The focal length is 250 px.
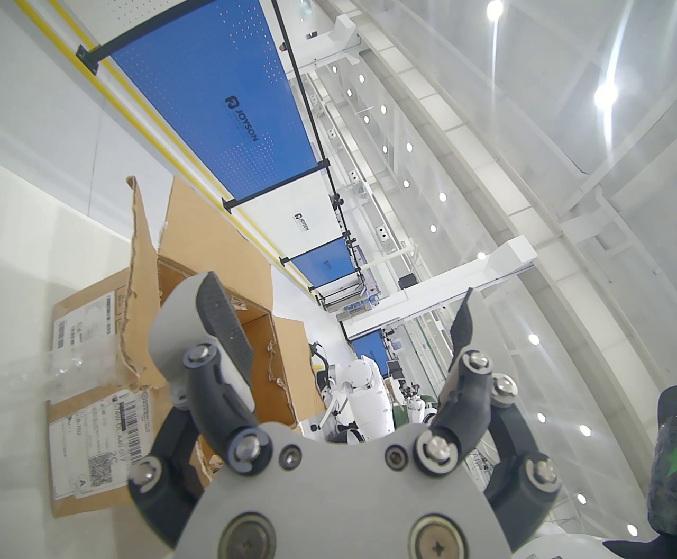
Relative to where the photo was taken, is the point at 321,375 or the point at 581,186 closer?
the point at 321,375

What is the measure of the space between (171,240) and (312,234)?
128.14 inches

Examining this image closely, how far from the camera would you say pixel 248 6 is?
4.420 ft

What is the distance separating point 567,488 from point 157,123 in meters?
9.574

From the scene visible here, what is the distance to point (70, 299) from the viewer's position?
279 millimetres

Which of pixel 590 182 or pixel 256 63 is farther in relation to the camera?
pixel 590 182

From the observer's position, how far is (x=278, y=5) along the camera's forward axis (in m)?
1.387

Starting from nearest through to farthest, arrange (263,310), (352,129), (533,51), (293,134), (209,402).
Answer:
(209,402) < (263,310) < (293,134) < (533,51) < (352,129)

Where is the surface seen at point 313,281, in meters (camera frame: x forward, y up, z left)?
(4.721, -0.031, 0.578)

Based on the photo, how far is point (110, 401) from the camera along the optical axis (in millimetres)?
231

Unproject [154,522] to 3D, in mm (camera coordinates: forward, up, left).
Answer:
(60, -64, 50)

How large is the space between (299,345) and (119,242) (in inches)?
16.34

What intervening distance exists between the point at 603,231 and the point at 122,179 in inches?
269.27

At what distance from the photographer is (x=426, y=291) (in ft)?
20.156

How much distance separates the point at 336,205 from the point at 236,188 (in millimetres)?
1163

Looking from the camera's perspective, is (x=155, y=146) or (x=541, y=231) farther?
(x=541, y=231)

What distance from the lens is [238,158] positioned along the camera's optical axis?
2186 mm

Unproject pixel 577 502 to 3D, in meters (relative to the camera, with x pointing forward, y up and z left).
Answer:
(5.121, -5.174, -5.387)

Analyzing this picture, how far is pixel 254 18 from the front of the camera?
1405 millimetres

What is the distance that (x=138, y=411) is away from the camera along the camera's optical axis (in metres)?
0.222

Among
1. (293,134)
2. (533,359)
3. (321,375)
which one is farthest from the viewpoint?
(533,359)

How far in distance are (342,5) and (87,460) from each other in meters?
11.111

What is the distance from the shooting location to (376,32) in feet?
23.491
